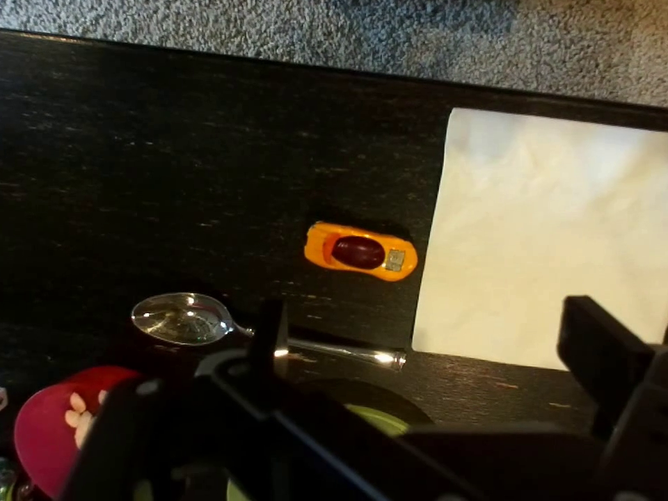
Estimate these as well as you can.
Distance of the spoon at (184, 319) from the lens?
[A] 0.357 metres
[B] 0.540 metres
A
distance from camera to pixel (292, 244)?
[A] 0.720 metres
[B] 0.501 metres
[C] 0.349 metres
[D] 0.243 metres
C
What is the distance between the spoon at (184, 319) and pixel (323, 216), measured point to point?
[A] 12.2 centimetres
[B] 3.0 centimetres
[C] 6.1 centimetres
A
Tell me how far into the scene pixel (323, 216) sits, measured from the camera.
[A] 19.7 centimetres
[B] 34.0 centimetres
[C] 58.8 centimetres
B
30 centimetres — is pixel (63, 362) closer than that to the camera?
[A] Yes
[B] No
B
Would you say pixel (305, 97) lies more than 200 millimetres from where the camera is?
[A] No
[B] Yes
B
